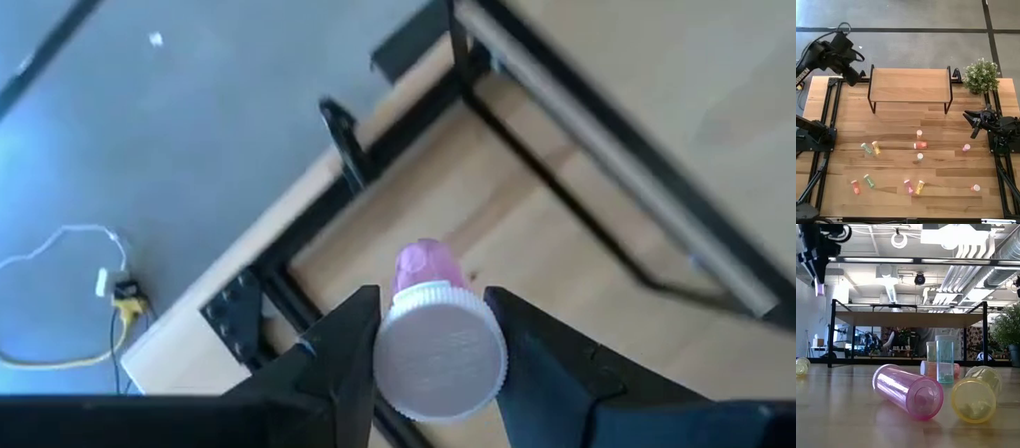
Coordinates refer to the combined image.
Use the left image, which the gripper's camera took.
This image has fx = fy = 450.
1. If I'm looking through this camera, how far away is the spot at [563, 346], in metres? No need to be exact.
0.07 m
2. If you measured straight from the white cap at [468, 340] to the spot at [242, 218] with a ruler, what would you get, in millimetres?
1333 mm
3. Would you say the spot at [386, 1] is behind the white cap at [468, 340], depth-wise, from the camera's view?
yes
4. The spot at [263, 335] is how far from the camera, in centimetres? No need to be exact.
38 cm
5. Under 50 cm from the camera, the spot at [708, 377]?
yes
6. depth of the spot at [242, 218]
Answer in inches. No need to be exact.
53 in
